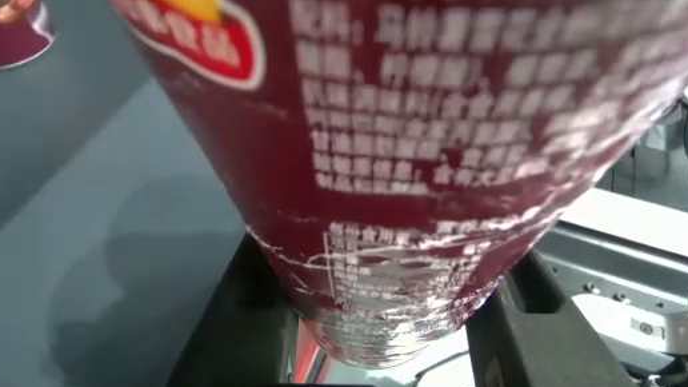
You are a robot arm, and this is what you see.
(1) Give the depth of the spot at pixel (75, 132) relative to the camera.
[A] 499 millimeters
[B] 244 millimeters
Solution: B
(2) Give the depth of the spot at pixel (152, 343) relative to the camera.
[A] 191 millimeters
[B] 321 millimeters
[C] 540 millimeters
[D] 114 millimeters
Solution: A
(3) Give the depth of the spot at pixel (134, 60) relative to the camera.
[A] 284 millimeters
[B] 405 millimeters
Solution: A
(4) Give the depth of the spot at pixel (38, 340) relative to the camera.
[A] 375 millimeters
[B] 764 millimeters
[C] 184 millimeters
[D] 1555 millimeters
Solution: C
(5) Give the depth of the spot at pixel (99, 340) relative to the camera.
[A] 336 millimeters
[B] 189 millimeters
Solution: B
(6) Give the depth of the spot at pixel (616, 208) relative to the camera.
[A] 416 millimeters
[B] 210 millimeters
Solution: A
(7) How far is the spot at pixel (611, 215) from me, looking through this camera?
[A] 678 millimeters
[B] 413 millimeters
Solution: B
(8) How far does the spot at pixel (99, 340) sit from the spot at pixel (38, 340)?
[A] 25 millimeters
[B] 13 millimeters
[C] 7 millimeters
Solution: A
